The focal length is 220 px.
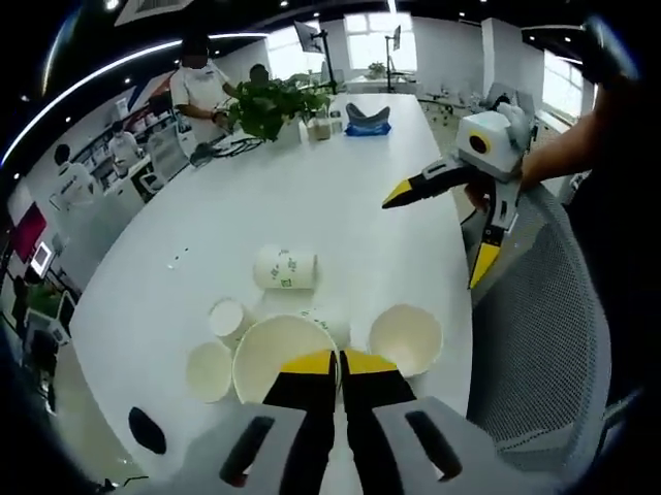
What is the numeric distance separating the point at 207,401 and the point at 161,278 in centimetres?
37.7

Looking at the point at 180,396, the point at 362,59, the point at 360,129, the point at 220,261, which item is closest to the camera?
the point at 180,396

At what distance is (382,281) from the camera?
0.330m

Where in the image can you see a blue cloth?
[368,131]

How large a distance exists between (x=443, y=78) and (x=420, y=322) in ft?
17.349

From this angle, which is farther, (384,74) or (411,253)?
(384,74)

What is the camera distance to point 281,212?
0.484 meters

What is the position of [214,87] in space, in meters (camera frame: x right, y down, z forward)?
(-0.843, -1.114, 1.044)

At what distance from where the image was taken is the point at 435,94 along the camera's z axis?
141.35 inches

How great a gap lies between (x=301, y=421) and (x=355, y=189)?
50.0cm

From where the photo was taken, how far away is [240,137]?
3.378 feet

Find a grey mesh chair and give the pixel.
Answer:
(532, 341)

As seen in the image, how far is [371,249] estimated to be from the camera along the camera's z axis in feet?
1.235

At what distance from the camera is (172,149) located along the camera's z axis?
1656 millimetres

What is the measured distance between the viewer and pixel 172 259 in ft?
1.418

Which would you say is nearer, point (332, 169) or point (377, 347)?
point (377, 347)

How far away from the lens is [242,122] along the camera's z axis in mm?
681

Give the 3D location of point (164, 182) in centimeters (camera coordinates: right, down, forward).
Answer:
(-173.2, -65.7, 165.3)

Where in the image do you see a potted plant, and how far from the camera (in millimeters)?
[273,98], 598 millimeters

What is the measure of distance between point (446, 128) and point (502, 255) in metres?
3.609
